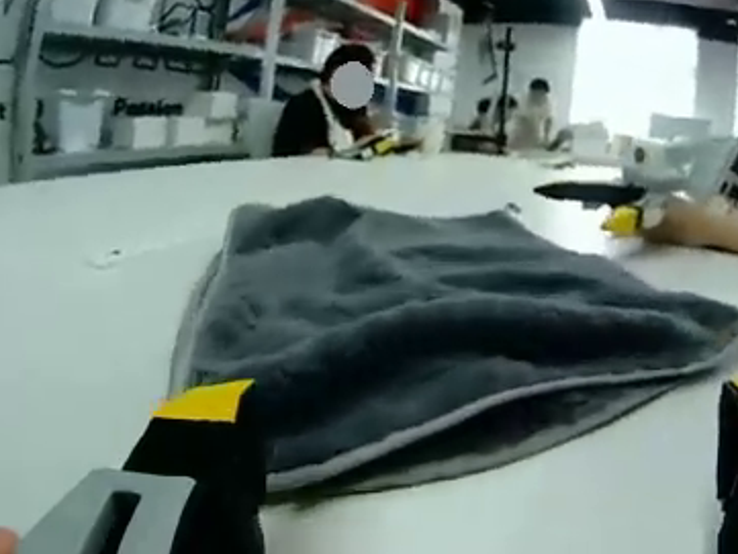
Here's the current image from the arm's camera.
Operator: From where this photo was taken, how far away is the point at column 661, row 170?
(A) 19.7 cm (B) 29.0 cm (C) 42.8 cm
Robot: C
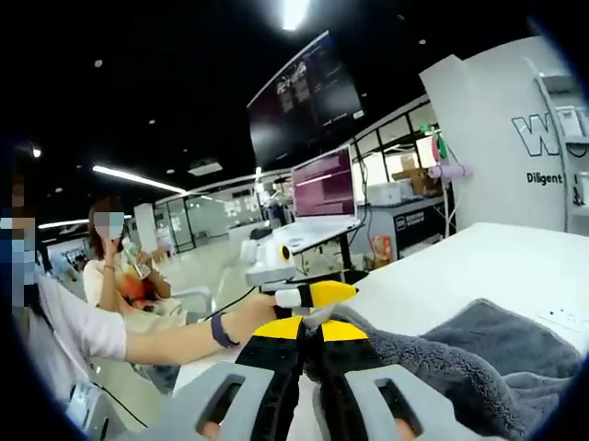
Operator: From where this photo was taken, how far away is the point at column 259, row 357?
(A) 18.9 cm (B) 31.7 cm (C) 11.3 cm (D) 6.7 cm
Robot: D
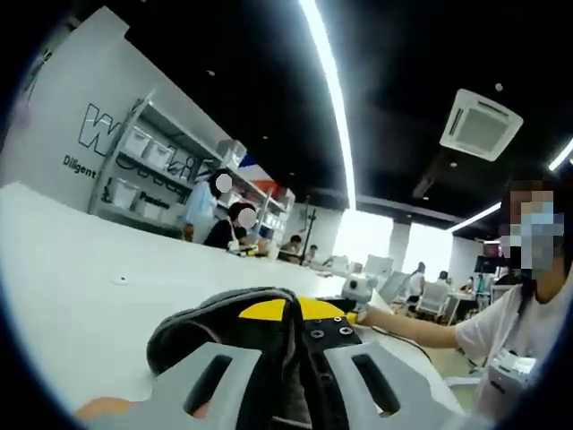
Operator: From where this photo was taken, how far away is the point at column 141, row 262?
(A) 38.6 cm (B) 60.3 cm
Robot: A
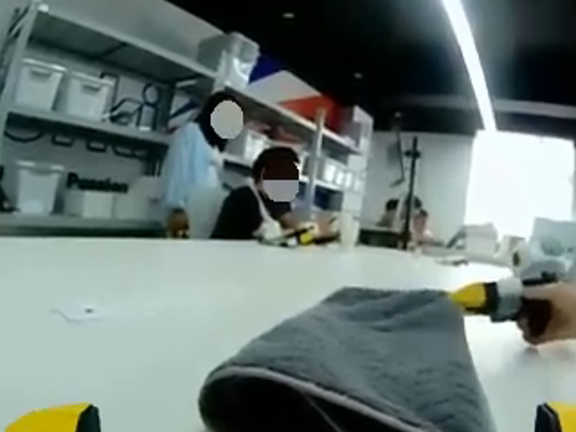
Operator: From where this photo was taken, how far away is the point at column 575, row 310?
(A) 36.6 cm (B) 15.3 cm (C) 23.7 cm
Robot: A
